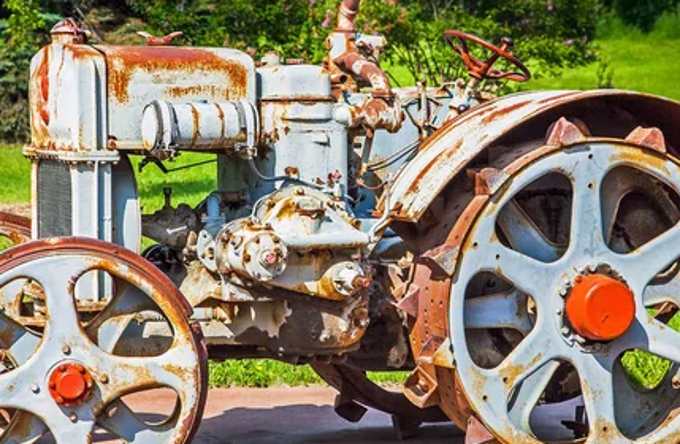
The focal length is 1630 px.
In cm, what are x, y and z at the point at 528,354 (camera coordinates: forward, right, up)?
(615, 71, -50)

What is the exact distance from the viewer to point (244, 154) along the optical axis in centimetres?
644

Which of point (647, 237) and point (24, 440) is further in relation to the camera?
point (647, 237)

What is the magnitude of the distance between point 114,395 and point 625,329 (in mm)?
1949

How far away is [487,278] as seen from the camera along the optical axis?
658 centimetres

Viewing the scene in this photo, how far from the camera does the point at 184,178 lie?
20.5 metres

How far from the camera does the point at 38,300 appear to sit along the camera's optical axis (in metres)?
6.44

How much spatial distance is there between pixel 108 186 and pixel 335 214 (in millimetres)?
894

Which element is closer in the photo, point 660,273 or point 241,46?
point 660,273

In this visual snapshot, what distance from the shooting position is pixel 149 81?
636 centimetres

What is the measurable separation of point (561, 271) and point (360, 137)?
1.25m

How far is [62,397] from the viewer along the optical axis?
5.70m

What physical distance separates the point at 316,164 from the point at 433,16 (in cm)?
1312

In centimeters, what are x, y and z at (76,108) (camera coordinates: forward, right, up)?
(624, -101, 43)

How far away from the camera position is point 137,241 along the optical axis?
644 cm

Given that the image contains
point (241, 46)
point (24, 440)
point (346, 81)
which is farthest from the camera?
point (241, 46)

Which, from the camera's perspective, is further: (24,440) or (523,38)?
(523,38)

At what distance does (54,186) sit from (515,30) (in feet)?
43.4

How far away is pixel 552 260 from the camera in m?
6.46

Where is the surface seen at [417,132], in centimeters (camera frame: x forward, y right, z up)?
(728, 35, 40)

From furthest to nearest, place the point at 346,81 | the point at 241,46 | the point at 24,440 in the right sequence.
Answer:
the point at 241,46 → the point at 346,81 → the point at 24,440

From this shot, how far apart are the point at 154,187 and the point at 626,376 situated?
12.7 m

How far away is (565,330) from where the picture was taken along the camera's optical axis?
6249 millimetres
